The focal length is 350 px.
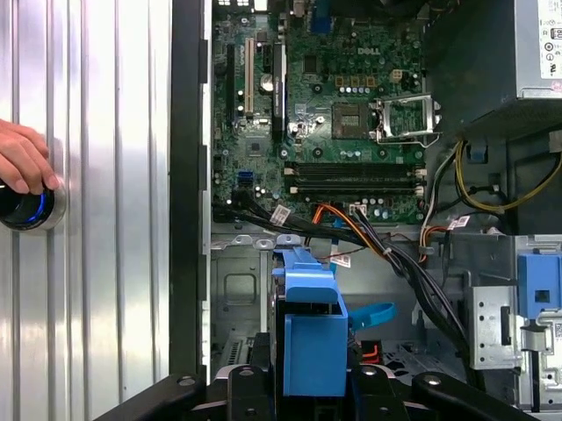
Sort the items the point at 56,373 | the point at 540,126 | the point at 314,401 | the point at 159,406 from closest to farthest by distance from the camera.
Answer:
the point at 159,406
the point at 314,401
the point at 540,126
the point at 56,373

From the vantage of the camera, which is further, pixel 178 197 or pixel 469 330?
pixel 469 330

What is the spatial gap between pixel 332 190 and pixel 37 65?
1.242ft

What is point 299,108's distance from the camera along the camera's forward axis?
1.314ft

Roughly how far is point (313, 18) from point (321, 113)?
0.354 feet

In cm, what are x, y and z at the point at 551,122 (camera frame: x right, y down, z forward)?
(25.5, -8.6, 32.1)

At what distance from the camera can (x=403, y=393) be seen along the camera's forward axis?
11.2cm

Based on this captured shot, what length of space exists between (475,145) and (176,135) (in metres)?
0.35

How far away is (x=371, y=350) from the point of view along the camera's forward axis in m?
0.26

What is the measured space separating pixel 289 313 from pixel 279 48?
0.946 ft

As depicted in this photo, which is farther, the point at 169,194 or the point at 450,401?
the point at 169,194

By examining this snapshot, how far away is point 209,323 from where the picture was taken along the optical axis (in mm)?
241

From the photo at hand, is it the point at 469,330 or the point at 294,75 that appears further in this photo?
the point at 294,75

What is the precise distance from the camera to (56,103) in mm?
407

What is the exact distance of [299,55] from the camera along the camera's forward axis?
403 mm

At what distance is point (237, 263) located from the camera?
1.327 feet

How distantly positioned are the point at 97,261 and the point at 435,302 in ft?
1.19

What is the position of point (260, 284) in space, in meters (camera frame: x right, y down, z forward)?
(-0.021, 0.081, 0.405)

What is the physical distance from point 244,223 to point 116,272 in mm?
161

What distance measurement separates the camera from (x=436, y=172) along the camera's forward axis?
15.75 inches

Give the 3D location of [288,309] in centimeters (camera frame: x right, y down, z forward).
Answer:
(0.3, 3.2, 11.8)

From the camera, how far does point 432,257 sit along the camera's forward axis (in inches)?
14.73

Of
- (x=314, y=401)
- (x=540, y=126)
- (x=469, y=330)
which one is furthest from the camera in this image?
(x=540, y=126)
